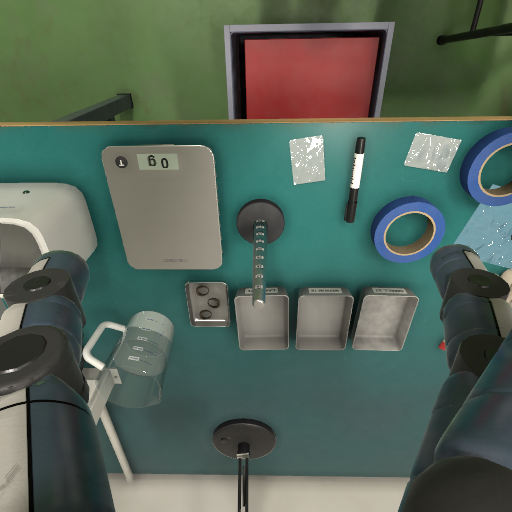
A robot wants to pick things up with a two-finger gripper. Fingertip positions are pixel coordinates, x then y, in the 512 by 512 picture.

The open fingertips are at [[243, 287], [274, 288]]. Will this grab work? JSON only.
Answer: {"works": true}

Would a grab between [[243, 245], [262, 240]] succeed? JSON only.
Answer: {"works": false, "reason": "finger_hits_object"}

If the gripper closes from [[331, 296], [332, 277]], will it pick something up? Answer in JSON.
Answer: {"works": true}

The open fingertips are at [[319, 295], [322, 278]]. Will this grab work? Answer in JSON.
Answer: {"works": true}

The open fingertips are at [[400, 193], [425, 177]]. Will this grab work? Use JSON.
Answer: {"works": false, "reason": "finger_hits_object"}

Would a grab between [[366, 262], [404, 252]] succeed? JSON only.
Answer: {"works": false, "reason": "finger_hits_object"}

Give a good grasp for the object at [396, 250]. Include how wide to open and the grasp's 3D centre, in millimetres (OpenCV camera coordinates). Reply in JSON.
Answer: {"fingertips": [[419, 219], [442, 204]], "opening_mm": 42, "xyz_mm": [285, -71, 566]}

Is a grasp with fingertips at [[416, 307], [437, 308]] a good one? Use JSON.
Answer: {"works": false, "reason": "misses"}

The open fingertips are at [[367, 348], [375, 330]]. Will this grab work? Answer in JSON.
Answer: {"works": true}

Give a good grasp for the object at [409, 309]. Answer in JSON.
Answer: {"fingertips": [[391, 315], [422, 298]]}

